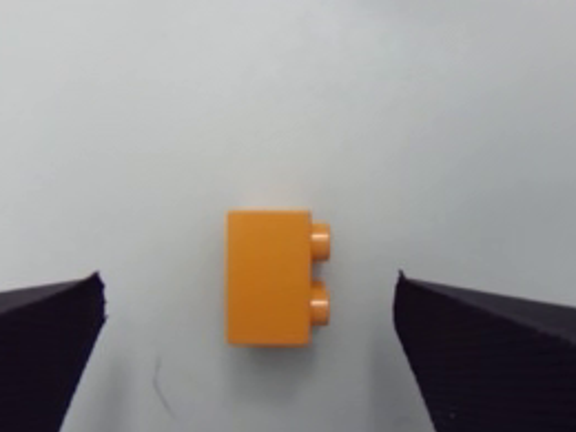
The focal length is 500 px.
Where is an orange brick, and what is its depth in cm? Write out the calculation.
Location: (275, 297)
Endpoints: (278, 211), (278, 344)
Apparent size = 344 − 211 = 133 px
Physical size ≈ 3.1 cm
Distance from the camera = focal length × physical size ÷ apparent size = 500 × 3.1 ÷ 133 = 11.7 cm
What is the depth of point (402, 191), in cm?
14.0
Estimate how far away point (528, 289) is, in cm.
13.3
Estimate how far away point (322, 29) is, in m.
0.147
